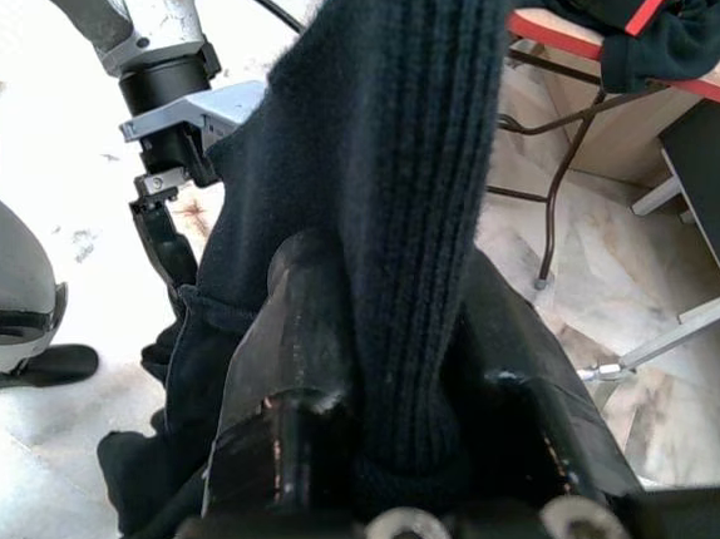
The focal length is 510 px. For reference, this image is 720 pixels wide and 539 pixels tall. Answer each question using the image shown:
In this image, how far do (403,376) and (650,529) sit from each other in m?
0.032

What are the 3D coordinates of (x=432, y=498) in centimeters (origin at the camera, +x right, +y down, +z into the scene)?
(0.9, 2.8, 6.1)

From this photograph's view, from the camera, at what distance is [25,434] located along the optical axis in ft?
2.454

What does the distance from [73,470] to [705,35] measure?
3.258ft

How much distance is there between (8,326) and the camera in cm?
47.0

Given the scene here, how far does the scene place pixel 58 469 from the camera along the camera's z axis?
743 mm

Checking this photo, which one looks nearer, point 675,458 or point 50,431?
point 50,431

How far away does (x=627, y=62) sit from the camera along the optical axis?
53.9cm

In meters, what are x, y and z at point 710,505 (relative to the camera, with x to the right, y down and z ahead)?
(0.041, 0.028, 0.060)

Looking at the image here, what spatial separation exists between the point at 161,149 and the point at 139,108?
0.028 m

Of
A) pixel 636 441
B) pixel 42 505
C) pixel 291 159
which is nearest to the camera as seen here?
pixel 291 159

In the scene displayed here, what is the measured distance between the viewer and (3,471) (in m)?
0.719

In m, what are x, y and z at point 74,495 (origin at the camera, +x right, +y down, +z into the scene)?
(-0.428, 0.339, 0.736)

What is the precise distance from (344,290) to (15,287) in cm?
46.8

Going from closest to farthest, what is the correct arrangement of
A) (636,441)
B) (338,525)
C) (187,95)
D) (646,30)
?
(338,525) → (187,95) → (646,30) → (636,441)

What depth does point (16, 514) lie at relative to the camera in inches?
27.78

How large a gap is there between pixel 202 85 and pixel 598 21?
1.526ft

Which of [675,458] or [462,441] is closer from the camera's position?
[462,441]

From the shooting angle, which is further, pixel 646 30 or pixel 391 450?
pixel 646 30

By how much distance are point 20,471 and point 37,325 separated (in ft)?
1.256

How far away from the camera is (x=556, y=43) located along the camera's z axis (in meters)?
0.557

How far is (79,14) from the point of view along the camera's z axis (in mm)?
246

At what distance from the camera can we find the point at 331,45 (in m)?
0.073
